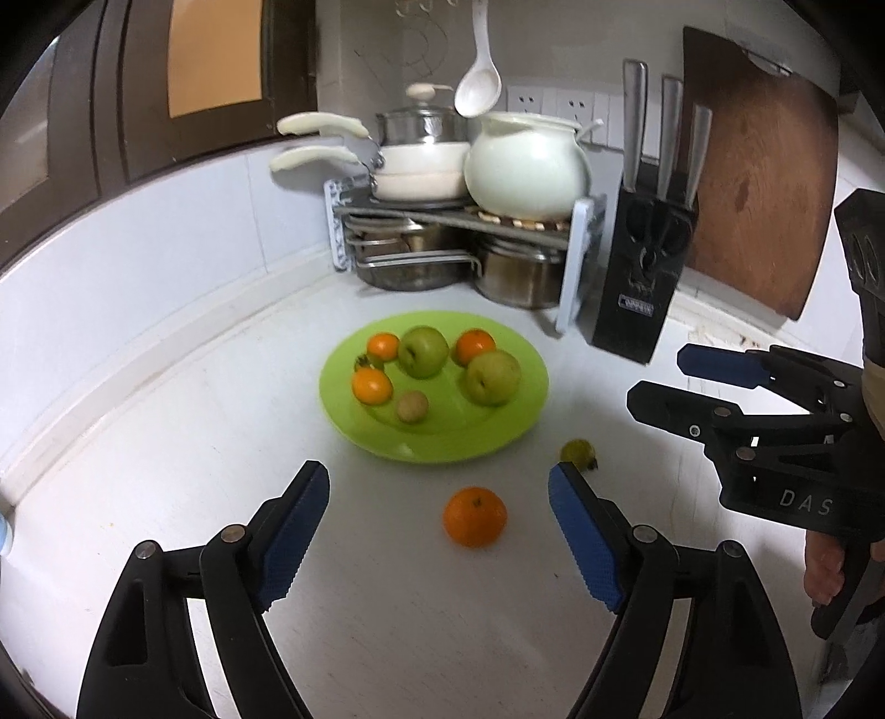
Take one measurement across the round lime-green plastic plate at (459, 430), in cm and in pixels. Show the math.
Actual size ≈ 21.6 cm
Edges: (319, 387), (547, 387)
Size in the image = 547 - 319 = 228 px
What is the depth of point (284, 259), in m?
0.493
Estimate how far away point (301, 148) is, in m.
0.376
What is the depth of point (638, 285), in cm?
32.7
